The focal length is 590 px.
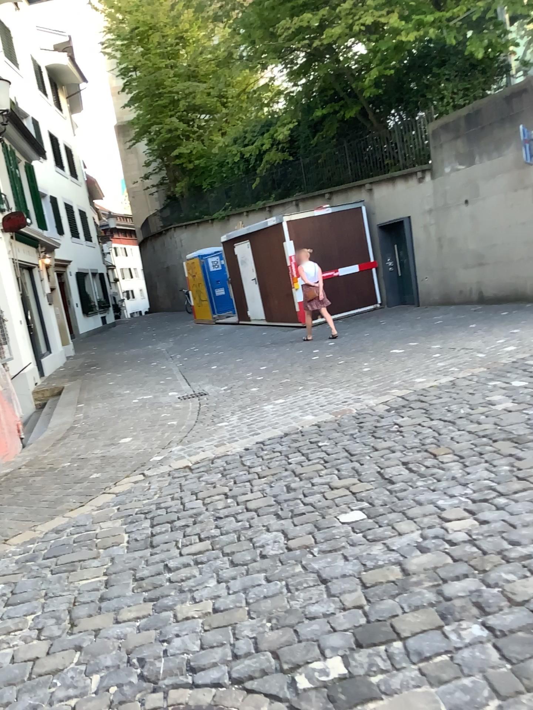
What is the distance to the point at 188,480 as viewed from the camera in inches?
167

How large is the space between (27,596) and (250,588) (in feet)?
3.71

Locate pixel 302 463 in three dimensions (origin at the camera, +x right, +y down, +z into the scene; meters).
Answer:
(0.26, 0.82, 4.14)

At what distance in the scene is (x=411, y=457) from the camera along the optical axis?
382cm

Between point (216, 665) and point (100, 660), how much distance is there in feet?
1.60

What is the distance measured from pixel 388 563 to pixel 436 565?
203 millimetres

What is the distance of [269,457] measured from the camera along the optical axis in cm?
441

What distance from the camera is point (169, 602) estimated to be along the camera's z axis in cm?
256

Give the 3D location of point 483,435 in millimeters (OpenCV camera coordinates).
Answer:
(1473, 597, 3982)

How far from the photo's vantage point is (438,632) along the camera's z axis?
1.98m

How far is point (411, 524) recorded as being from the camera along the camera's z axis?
285cm

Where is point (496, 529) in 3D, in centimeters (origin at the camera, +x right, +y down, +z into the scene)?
(103, 81, 261)

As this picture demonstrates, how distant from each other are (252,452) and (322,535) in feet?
5.67

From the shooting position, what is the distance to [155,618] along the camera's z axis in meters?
2.44

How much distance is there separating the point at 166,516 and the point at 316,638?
1729 mm

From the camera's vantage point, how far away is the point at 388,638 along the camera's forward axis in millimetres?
2002

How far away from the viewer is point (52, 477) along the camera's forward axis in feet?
15.8
